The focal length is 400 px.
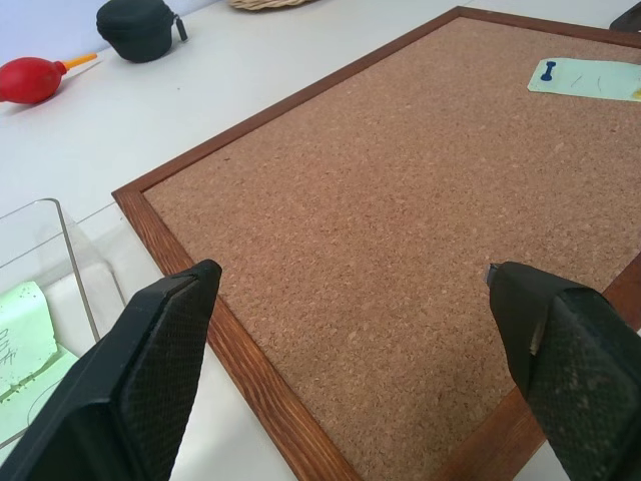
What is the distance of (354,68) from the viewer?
380 mm

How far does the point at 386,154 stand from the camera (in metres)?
0.269

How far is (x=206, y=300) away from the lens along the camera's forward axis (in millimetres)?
94

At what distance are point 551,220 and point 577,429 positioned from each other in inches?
6.42

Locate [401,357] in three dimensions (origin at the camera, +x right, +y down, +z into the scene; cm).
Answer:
(3.4, 4.9, 16.6)

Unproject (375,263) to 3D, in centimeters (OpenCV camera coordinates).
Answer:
(2.8, 1.1, 20.4)

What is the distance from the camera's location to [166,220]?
0.265 m

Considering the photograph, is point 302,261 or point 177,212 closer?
point 302,261

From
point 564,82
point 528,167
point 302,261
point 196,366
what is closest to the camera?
point 196,366

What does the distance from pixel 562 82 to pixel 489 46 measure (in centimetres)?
9.4

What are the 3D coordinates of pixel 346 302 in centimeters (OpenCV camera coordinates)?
(1.2, 2.9, 19.1)

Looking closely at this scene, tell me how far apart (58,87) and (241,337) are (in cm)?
50.4

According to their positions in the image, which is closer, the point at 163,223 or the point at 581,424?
the point at 581,424

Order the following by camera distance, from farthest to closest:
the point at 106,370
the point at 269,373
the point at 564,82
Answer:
the point at 564,82, the point at 269,373, the point at 106,370

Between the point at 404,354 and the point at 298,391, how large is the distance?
47mm

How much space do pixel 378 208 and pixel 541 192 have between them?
3.61 inches

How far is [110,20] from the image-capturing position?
49.5cm

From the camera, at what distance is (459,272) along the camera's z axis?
191 mm

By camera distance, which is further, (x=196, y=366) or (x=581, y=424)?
(x=196, y=366)

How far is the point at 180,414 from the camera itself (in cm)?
7.6

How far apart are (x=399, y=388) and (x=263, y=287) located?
86 mm

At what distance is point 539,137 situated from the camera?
0.254 meters

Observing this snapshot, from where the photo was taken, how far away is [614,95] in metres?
0.271
